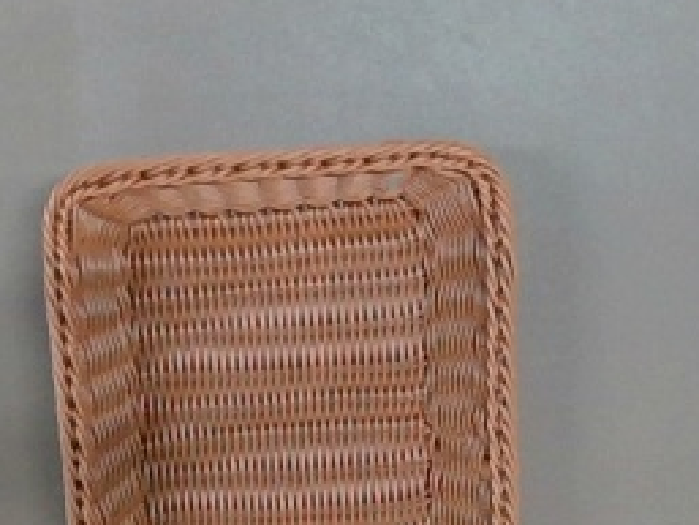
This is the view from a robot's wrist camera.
What distance is the spot at pixel 129,208 from the camera at? (in m) Roughly is fine. 0.58
How far away does the spot at pixel 613,431 sit from the point where this was shot? (in m) Roughly is fine. 0.63
In this image, is the spot at pixel 129,31 over 0.9 m away from the camera? no
Can you tell if the spot at pixel 681,224 is more than 0.3 m away from the camera? yes
What's the range from the camera to the spot at pixel 575,488? (in m) Roughly is fine. 0.63
How far is the spot at pixel 354,80 from me, looking through this camera? (in m) Roughly is fine. 0.59
Work out how far the spot at pixel 686,28 is from the camera's viewpoint. (in m) Roughly is fine. 0.60
Estimate how far the spot at pixel 129,208 lies from the spot at pixel 575,488 in the physical scene. (in m) Roughly is fine. 0.31
